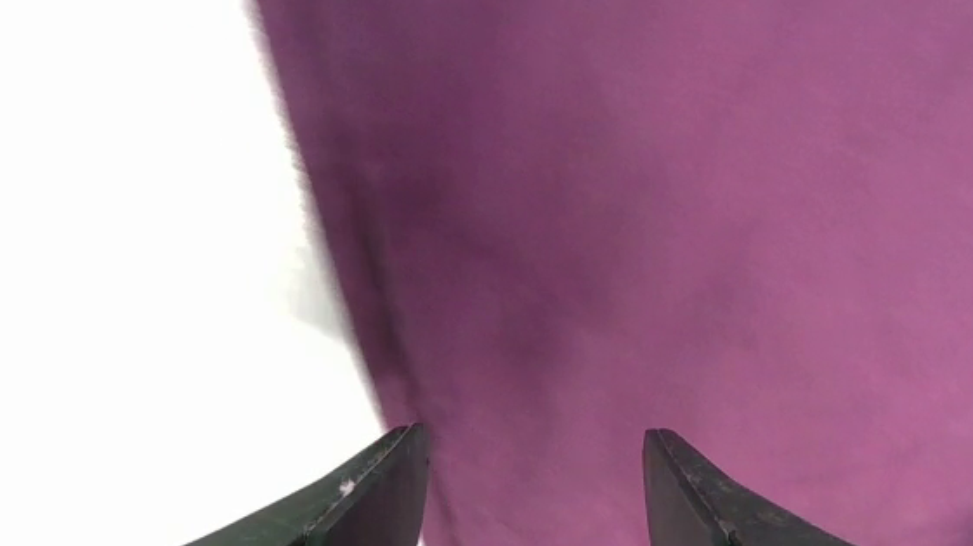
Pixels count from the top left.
How far is it, along the gripper's heading, from the fingertips to the dark purple cloth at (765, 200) (millimeters)?

around 49 millimeters

Is the closest approach of the TCP's axis to the dark purple cloth within 30 millimeters? Answer yes or no.

no

